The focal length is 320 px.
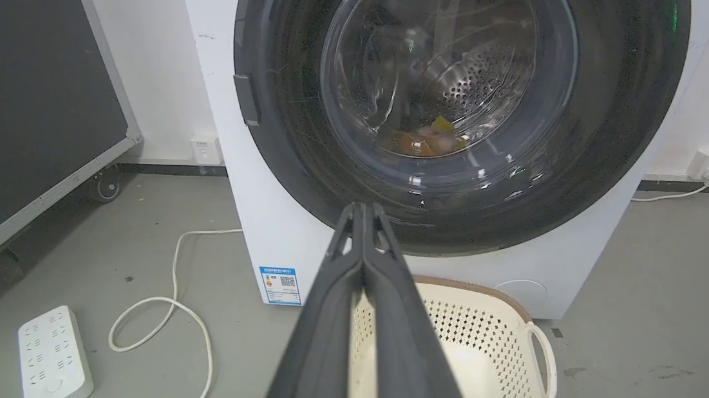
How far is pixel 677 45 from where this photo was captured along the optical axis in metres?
0.285

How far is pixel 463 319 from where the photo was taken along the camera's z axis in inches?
22.73

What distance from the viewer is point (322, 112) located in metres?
0.423

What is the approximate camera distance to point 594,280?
28.55 inches

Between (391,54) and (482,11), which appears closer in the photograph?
(482,11)

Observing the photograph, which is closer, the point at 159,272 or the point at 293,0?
the point at 293,0

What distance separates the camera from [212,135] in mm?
1085

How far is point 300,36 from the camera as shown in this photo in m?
0.365

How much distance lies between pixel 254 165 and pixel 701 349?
0.920 m

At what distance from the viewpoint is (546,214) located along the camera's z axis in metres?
0.418

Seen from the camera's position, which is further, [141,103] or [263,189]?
[141,103]

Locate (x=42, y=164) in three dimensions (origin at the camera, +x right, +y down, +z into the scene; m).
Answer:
(-0.789, -0.088, 0.790)

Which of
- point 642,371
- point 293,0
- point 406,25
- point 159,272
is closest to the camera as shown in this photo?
point 293,0

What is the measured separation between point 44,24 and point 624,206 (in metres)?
1.289

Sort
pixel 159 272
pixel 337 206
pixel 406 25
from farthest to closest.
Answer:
pixel 159 272
pixel 337 206
pixel 406 25

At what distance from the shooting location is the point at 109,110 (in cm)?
98.1

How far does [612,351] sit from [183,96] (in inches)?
51.38

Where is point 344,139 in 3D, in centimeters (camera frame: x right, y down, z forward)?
(-1.4, -8.5, 45.3)

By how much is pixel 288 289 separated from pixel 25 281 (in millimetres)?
725

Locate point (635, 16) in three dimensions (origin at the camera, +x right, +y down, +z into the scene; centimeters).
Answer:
(28.5, -18.6, 28.9)

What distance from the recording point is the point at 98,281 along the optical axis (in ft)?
2.584

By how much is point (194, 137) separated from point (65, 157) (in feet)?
1.146

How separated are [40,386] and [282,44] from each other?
28.45 inches
